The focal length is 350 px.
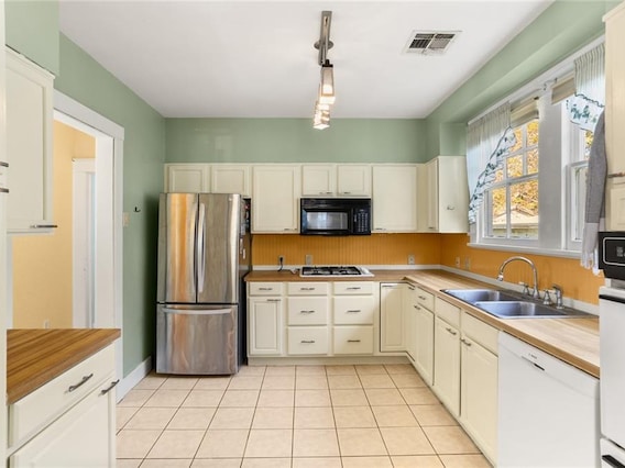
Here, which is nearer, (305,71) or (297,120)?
(305,71)

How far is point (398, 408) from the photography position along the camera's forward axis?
8.86 ft

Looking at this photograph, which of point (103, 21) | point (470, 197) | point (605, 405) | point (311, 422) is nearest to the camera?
point (605, 405)

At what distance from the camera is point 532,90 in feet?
8.24

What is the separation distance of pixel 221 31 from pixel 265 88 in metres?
0.91

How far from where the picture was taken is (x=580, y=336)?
1.59 meters

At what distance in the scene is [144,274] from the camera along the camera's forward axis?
332 cm

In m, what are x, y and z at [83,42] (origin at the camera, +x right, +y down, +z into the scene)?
(-1.50, -1.26, 2.28)

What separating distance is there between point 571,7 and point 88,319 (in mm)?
4632

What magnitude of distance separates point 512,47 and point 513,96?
0.51m

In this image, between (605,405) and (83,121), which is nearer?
(605,405)

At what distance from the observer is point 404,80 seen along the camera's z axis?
2.92 m

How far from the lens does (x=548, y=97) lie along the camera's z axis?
239cm

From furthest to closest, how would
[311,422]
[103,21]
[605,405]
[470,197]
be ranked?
[470,197] → [311,422] → [103,21] → [605,405]

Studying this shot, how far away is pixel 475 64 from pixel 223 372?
3.34 metres

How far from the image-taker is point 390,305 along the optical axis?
3539 millimetres

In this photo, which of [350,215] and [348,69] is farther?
[350,215]

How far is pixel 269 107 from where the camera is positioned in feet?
11.6

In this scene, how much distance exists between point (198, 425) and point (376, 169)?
2.91 m

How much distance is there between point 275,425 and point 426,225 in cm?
246

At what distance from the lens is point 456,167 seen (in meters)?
3.51

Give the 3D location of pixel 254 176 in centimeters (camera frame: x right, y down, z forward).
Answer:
(-63, -63, 380)

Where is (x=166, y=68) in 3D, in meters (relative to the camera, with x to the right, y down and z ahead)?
(-1.11, -1.26, 2.67)
